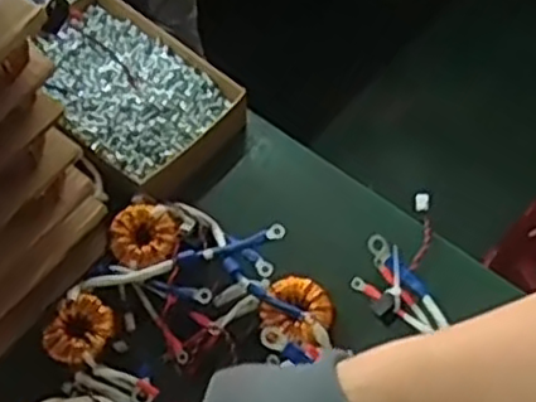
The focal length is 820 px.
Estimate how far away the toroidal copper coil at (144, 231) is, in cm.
69.0
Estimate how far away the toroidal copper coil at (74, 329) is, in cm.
64.9
